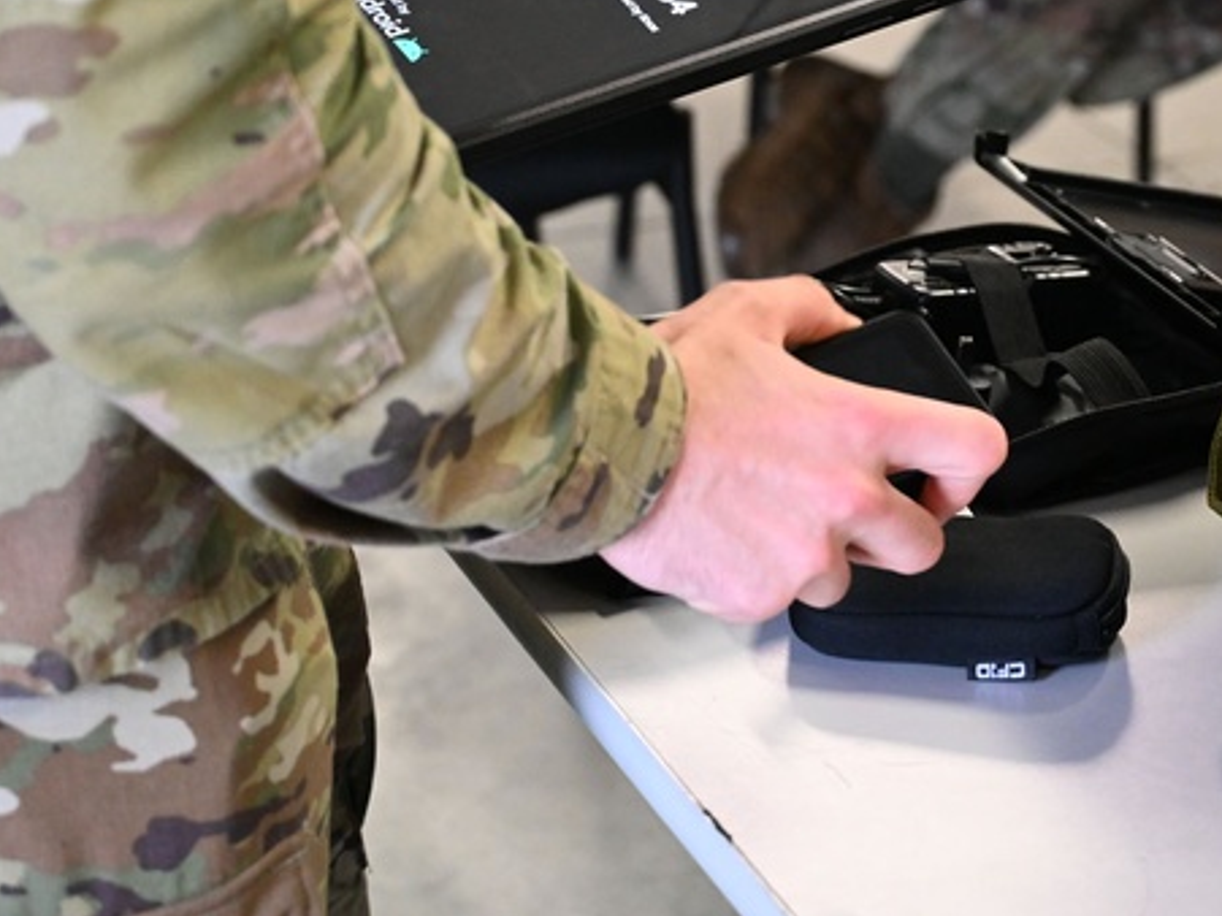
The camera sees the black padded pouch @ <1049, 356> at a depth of 182 centimeters.
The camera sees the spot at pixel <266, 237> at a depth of 144 centimeters.
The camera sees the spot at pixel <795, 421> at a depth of 156 centimeters.
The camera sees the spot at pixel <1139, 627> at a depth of 172 centimeters.
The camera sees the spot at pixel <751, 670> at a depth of 169 centimeters.
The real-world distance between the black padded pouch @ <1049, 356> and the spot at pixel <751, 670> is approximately 21 centimeters.
